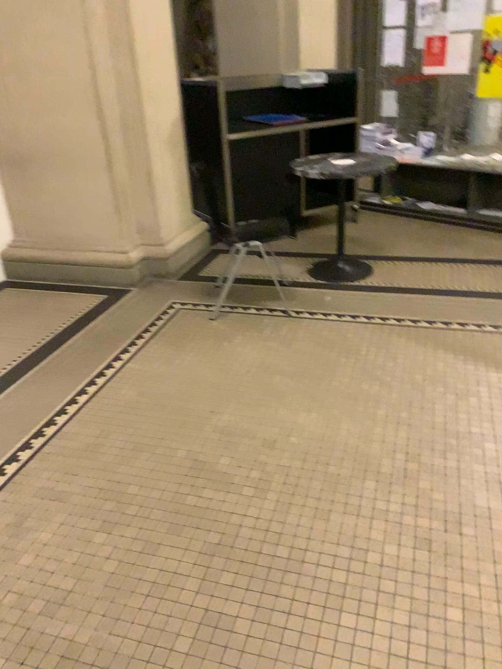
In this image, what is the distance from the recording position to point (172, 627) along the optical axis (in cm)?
148

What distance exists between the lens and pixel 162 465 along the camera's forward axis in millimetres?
2080

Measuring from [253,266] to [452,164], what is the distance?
6.76ft

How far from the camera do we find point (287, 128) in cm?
424

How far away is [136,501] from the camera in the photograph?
6.25 feet

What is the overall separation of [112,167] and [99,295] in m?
0.83

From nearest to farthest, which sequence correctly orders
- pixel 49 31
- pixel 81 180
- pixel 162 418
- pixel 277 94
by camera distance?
pixel 162 418 → pixel 49 31 → pixel 81 180 → pixel 277 94

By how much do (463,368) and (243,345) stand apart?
1088 mm

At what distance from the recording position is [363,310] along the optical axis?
322cm

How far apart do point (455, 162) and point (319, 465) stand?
3559mm

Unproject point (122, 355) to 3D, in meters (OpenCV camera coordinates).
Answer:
(-0.66, 0.15, 2.88)

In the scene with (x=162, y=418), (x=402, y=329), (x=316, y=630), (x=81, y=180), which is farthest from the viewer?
(x=81, y=180)

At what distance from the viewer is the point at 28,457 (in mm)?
2152

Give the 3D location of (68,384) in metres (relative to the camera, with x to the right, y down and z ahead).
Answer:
(-0.86, 0.27, 2.63)

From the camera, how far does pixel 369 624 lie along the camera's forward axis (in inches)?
57.2

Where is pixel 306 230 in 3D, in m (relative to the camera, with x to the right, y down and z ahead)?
(0.48, -0.83, 4.73)

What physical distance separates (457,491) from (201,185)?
355 centimetres

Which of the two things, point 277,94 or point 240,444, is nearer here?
point 240,444

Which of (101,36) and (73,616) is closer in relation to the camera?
(73,616)

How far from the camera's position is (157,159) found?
369 cm

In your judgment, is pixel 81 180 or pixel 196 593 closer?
pixel 196 593

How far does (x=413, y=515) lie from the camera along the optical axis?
179cm

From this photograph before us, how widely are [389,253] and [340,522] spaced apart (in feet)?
8.82
